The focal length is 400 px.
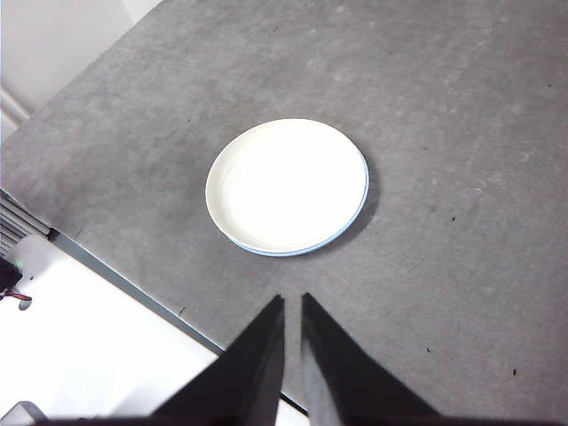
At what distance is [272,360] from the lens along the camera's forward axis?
91mm

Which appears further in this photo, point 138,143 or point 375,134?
point 138,143

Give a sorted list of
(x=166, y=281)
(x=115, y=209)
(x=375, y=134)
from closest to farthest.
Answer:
(x=166, y=281), (x=375, y=134), (x=115, y=209)

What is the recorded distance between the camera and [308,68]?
647mm

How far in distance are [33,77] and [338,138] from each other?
1226mm

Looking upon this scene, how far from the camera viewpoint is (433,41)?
612 millimetres

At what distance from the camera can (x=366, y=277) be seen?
437 millimetres

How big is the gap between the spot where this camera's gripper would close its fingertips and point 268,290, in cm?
34.1

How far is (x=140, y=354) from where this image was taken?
1.474 feet

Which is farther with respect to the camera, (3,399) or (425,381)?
(3,399)

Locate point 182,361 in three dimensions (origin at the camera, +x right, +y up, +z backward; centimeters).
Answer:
(-11.7, -16.2, -43.4)

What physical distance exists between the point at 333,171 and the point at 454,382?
0.27 metres

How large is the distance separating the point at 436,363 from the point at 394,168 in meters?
0.24

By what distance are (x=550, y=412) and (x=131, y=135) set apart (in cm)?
65.0

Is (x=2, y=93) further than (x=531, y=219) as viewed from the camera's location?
Yes

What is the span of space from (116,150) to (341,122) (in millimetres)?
361

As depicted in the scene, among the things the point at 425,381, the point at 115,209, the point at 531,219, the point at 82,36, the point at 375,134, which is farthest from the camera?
the point at 82,36

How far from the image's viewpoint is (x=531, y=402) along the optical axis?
34.4 cm

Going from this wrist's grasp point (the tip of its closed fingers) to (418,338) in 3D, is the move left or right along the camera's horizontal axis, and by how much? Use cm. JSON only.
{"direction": "right", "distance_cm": 12.3}

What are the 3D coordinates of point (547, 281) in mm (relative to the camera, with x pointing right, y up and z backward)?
(250, -69, -392)

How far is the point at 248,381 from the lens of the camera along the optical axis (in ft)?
0.25

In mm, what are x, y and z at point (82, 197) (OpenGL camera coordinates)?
(-315, 21, -607)

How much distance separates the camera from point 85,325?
0.48 meters

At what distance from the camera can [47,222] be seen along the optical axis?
59.5 centimetres

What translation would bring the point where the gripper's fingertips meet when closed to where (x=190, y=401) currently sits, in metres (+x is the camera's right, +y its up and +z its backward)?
(-0.019, -0.004, 0.053)

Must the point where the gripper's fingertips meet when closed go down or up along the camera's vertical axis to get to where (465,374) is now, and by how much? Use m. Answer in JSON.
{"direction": "down", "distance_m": 0.119}

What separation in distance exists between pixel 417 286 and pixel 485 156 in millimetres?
187
